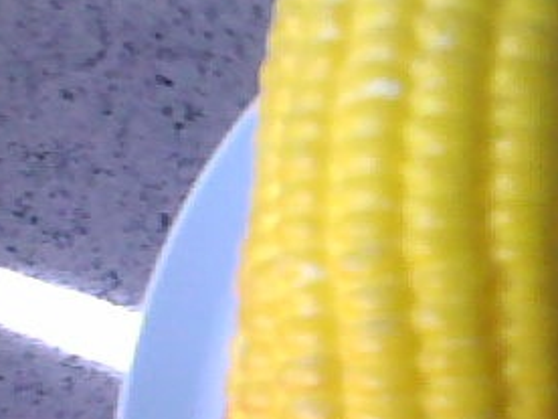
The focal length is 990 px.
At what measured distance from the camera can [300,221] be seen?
94 millimetres

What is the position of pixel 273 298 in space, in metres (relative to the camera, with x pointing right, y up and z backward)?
(0.000, -0.008, -0.094)

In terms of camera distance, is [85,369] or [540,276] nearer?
[540,276]

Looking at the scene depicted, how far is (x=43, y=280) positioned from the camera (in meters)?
0.268

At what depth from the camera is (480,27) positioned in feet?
0.307

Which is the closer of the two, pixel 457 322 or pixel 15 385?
pixel 457 322

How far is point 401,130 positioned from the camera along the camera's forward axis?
91 millimetres

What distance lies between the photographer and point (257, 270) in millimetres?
98

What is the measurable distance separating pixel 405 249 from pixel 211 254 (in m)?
0.125

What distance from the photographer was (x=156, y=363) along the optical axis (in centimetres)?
21.2

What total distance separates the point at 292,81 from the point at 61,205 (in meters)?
0.177

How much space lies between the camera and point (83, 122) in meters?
0.268

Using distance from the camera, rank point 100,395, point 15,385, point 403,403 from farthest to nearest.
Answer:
point 15,385
point 100,395
point 403,403

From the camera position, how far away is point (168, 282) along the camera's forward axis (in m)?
0.211

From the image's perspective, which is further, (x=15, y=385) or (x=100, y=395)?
(x=15, y=385)

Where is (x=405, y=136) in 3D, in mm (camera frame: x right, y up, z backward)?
(12, 7, -91)

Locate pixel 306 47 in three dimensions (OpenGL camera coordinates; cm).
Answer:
(0.3, 1.6, -10.1)

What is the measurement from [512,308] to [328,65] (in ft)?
0.098

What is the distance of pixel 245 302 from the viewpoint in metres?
0.099

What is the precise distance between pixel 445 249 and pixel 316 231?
13 millimetres

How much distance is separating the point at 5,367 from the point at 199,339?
0.083m

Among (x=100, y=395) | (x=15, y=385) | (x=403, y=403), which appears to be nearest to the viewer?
(x=403, y=403)
